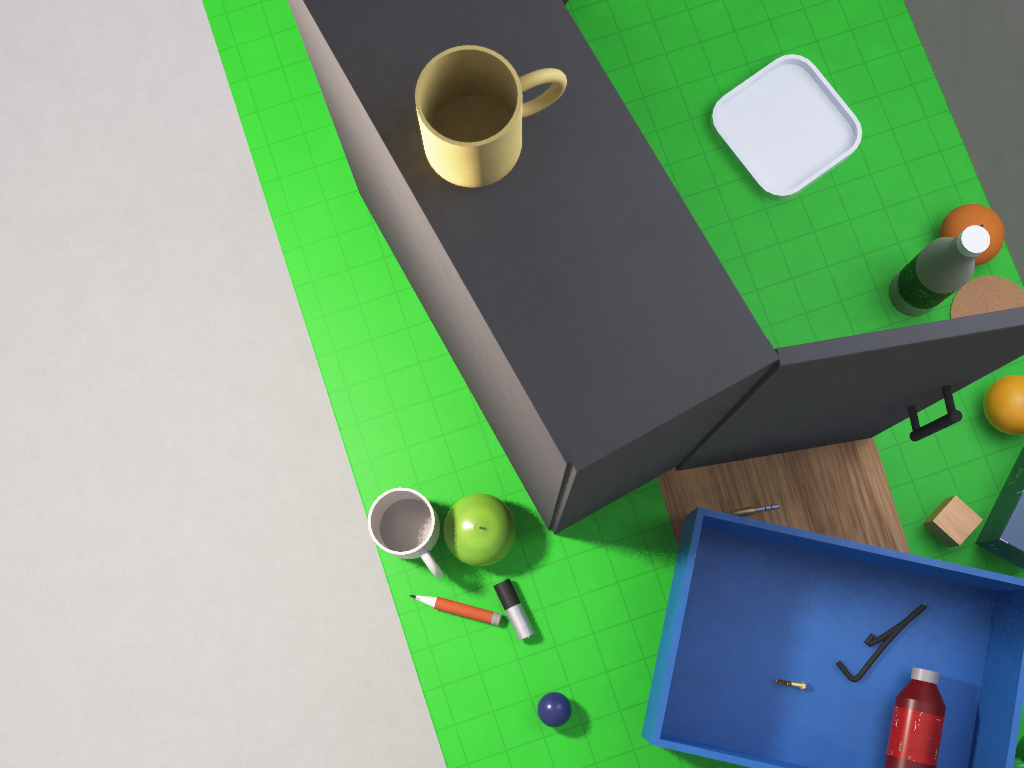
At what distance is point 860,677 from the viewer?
61.29 inches

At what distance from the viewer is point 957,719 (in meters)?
1.554

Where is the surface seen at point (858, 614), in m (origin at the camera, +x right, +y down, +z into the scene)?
(0.405, 0.270, 1.576)

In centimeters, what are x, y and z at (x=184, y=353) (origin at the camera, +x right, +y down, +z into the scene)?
(-59.3, -5.5, 244.1)

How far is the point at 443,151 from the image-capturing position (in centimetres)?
93.0

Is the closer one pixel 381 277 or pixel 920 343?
pixel 920 343

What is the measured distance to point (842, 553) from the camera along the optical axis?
5.079ft

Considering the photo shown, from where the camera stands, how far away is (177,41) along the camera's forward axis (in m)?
2.548

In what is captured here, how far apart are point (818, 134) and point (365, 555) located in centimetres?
112.5

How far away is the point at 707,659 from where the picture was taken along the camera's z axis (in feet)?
5.143

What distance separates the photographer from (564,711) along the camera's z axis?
5.006ft

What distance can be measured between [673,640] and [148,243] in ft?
4.687

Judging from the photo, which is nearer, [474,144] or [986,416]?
[474,144]

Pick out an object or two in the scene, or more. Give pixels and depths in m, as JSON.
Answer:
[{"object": "marker", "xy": [461, 609], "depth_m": 1.568}, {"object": "block", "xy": [952, 521], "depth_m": 1.557}]

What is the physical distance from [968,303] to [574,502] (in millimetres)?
669

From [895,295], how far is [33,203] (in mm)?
1621

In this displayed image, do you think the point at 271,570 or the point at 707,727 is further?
the point at 271,570

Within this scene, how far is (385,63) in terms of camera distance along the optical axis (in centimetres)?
100.9
